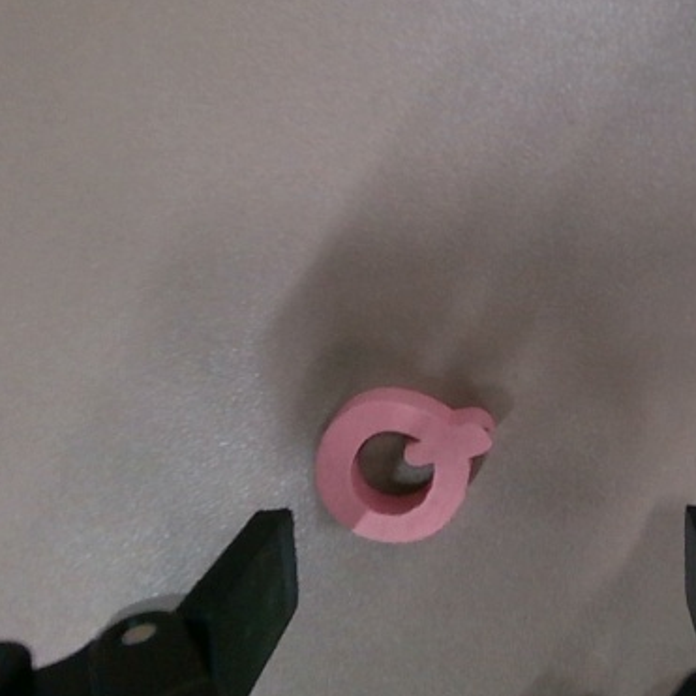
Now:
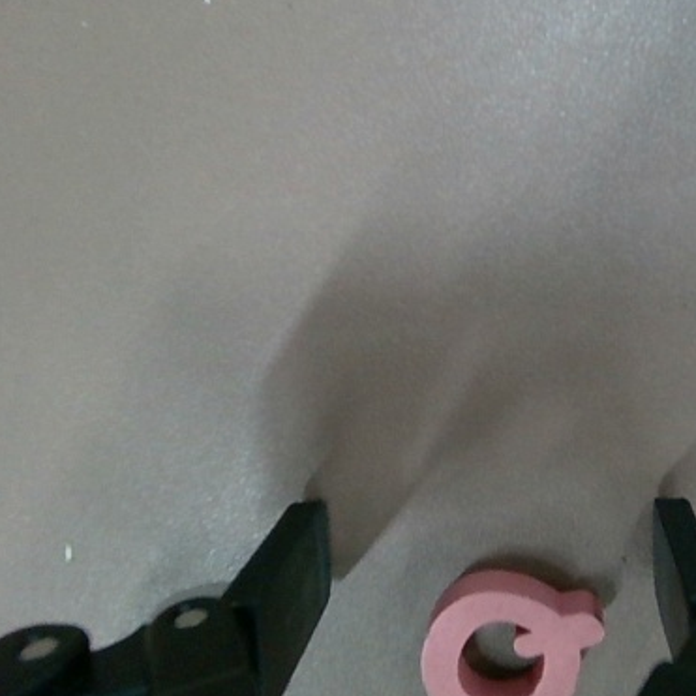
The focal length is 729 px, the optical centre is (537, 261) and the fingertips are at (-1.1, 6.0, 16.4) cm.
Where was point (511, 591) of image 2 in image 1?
[401, 402]
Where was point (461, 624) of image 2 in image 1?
[354, 433]
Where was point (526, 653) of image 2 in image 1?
[416, 463]
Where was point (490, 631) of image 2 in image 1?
[384, 444]
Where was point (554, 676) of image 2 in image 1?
[443, 484]
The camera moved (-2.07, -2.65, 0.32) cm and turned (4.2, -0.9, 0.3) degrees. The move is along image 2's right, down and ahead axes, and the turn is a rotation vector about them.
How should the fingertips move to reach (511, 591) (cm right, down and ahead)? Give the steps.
Same point in image 1: (401, 402)
Lens distortion: small
With the camera's turn undone = (401, 402) rotated by (-4.2, 0.9, -0.3) degrees = (411, 459)
Disparity in y = 459 − 591 = -132 px
Pixels from centre = 459 − 261 = 198 px
Depth = (focal length × move down − pixels from centre × move ahead) / disparity = (729 × (-2.65) − 198 × 0.32) / (-132) = (-1931.85 − 63.36) / (-132) = -1995.21 / (-132) = 15.1 cm
Right of the camera = (x − centre x) × depth / focal length = (511 − 537) × 15.1 / 729 = -0.5 cm
Down from the camera = (y − centre y) × depth / focal length = (591 − 261) × 15.1 / 729 = 6.8 cm
From the fingertips = (right, down, depth) − fingertips = (-0.5, 6.8, 15.1) − (-1.1, 6.0, 16.4) = (0.6, 0.8, -1.3) cm
Would the fingertips close on that exact spot? yes
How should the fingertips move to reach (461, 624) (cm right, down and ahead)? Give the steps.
Same point in image 1: (354, 433)
Lens distortion: small
With the camera's turn undone = (354, 433) rotated by (-4.2, 0.9, -0.3) degrees = (364, 491)
Disparity in y = 491 − 624 = -133 px
Pixels from centre = 491 − 261 = 230 px
Depth = (focal length × move down − pixels from centre × move ahead) / disparity = (729 × (-2.65) − 230 × 0.32) / (-133) = (-1931.85 − 73.6) / (-133) = -2005.45 / (-133) = 15.1 cm
Right of the camera = (x − centre x) × depth / focal length = (461 − 537) × 15.1 / 729 = -1.6 cm
Down from the camera = (y − centre y) × depth / focal length = (624 − 261) × 15.1 / 729 = 7.5 cm
From the fingertips = (right, down, depth) − fingertips = (-1.6, 7.5, 15.1) − (-1.1, 6.0, 16.4) = (-0.5, 1.5, -1.3) cm
Would the fingertips close on that exact spot? maybe
